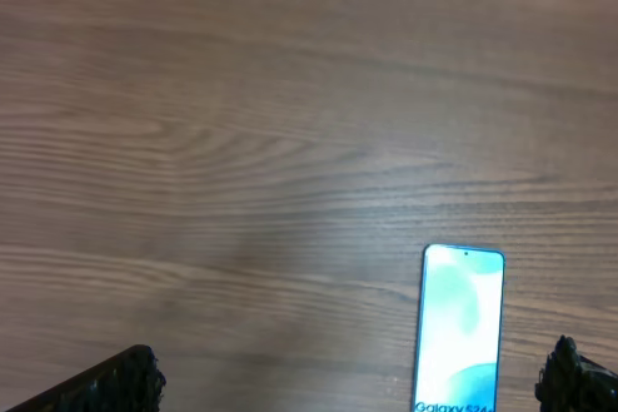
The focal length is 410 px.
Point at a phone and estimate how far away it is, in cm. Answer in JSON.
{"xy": [463, 269], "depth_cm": 37.0}
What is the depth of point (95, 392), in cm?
7.4
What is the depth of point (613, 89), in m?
0.409
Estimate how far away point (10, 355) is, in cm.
33.7
